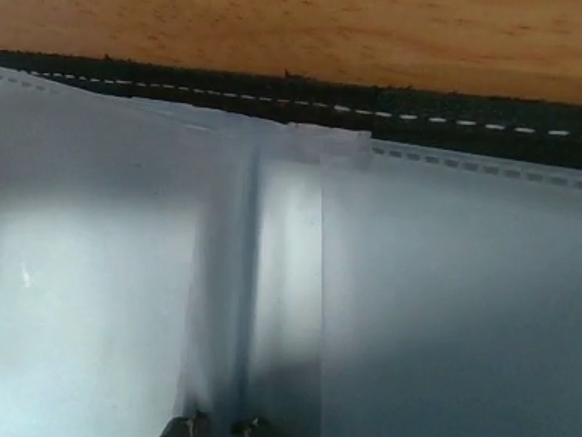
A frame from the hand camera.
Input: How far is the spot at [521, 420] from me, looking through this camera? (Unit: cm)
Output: roughly 7.3cm
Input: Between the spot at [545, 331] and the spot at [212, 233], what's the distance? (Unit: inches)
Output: roughly 1.7in
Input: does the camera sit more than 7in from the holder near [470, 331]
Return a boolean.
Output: false
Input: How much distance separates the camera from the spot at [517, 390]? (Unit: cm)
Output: roughly 7.3cm
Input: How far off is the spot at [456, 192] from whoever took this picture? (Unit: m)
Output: roughly 0.074m
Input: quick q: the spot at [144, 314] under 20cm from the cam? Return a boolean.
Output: true
